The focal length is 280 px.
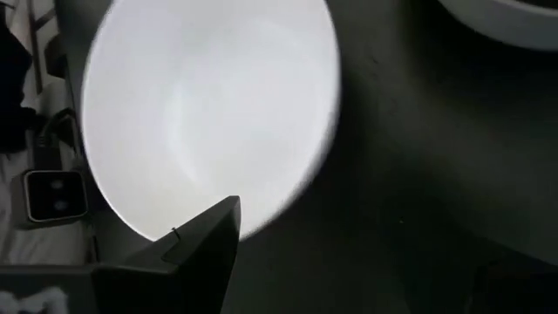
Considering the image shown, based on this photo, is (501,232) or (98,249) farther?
(98,249)

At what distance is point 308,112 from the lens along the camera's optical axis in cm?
16.9

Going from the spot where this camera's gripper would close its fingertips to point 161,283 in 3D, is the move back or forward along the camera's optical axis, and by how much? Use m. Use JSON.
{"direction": "back", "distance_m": 0.059}

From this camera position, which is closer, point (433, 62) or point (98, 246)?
point (433, 62)

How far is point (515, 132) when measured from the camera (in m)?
0.13

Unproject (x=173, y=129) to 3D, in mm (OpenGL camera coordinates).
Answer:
(-75, 20, -195)

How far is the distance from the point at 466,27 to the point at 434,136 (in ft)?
0.19

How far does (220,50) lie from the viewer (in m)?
0.19

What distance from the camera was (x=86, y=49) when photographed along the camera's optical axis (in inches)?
10.49

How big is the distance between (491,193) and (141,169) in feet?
0.63

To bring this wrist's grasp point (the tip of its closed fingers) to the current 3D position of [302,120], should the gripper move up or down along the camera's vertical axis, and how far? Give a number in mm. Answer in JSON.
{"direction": "up", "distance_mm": 41}

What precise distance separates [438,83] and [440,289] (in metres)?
0.11

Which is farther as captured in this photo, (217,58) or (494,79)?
(217,58)

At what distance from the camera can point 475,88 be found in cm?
13.9

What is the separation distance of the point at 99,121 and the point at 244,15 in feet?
0.35

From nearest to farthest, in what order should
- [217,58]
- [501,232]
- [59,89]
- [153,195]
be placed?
[501,232]
[153,195]
[217,58]
[59,89]

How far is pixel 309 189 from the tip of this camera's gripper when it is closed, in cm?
6.4

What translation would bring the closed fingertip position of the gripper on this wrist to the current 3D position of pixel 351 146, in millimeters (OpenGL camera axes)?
(31, 25, -54)

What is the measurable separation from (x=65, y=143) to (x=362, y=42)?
0.28m

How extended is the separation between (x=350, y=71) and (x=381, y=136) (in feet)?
0.14

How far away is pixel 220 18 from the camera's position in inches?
6.79

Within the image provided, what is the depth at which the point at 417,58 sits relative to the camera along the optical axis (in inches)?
5.94

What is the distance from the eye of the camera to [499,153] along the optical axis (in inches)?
5.29

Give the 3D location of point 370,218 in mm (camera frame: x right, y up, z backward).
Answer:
(51, -34, -158)

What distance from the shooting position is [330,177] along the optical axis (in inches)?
6.61

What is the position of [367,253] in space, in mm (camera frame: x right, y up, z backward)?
(49, -53, -158)

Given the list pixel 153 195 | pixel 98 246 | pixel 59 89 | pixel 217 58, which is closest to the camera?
pixel 153 195
